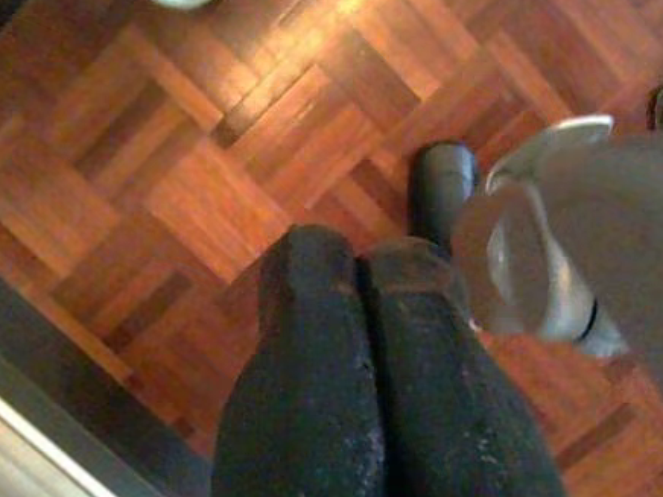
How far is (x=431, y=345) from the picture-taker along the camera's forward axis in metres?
0.07

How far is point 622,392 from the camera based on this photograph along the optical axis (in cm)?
70.8

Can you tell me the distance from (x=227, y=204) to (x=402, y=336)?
606 millimetres

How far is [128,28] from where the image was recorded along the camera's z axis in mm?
602

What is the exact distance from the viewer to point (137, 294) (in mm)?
685

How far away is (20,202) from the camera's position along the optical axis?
0.65m

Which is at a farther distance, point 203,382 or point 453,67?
point 203,382

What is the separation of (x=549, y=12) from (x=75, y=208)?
1.739ft

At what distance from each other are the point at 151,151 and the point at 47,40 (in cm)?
14.8

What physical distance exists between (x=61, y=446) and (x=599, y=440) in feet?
1.93

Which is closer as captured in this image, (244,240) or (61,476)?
(61,476)

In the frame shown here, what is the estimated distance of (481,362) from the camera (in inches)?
2.57

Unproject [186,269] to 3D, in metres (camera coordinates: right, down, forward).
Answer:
(-0.162, 0.024, 0.680)

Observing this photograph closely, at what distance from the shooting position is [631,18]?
610mm

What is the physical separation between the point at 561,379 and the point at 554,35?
0.37m

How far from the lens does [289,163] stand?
0.65 m

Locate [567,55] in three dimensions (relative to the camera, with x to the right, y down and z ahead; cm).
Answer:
(23.6, -19.3, 62.0)

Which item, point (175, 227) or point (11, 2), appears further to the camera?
point (175, 227)

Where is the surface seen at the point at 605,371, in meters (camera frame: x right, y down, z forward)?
(0.305, 0.137, 0.701)

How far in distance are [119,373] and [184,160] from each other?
257 mm

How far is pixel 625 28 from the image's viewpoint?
24.12 inches
